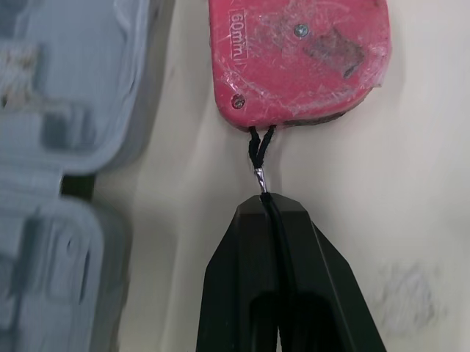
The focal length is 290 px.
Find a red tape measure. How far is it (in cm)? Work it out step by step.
Location: (297, 59)
Endpoints: (212, 65), (387, 65)
Size in pixels = 387 - 212 = 175 px
Physical size ~ 5.4 cm
Depth = focal length * physical size / size in pixels = 290 * 5.4 / 175 = 8.9 cm
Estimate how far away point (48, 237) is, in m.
0.100
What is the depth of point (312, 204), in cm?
9.8
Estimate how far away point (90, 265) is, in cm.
9.0
